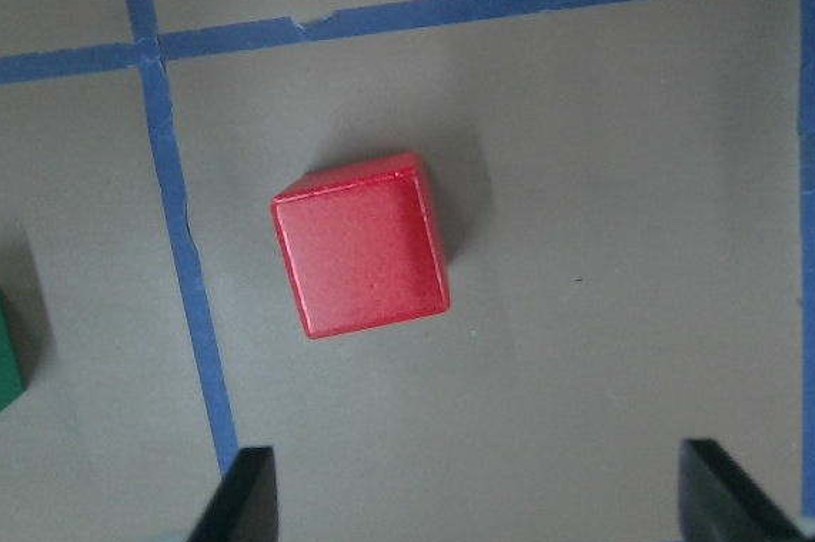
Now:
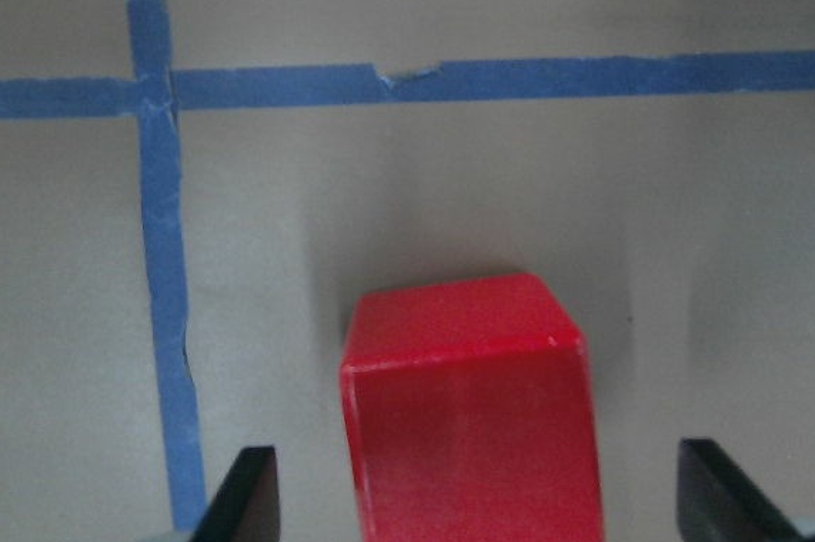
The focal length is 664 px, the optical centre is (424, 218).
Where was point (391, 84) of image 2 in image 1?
[304, 29]
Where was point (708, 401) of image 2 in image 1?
[550, 232]
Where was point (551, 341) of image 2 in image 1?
[397, 175]
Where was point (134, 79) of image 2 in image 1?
[134, 42]
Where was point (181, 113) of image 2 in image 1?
[168, 62]
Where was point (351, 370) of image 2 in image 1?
[278, 201]
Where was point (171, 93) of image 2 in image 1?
[160, 49]
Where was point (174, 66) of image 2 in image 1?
[160, 31]
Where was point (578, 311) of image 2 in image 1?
[451, 176]
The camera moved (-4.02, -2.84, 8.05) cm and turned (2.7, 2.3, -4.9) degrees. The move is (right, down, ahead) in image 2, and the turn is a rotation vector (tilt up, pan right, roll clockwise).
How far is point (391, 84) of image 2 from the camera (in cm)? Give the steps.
Same point in image 1: (304, 29)
Lens distortion: small
Corrected for the turn = (304, 29) rotated by (-2.7, -2.3, 4.9) degrees = (293, 50)
Shift in x = 293 − 391 = -98 px
Pixels from centre = 293 − 424 = -131 px
Depth = (focal length × move right − pixels from centre × move ahead) ÷ shift = (664 × (-4.02) − (-131) × 8.05) ÷ (-98) = (-2669.28 − (-1054.55)) ÷ (-98) = -1614.73 ÷ (-98) = 16.5 cm
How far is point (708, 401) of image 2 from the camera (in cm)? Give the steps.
Same point in image 1: (550, 232)
Lens distortion: small
Corrected for the turn = (550, 232) rotated by (-2.7, -2.3, 4.9) degrees = (520, 273)
Shift in x = 520 − 708 = -188 px
Pixels from centre = 520 − 424 = 96 px
Depth = (focal length × move right − pixels from centre × move ahead) ÷ shift = (664 × (-4.02) − 96 × 8.05) ÷ (-188) = (-2669.28 − 772.8) ÷ (-188) = -3442.08 ÷ (-188) = 18.3 cm
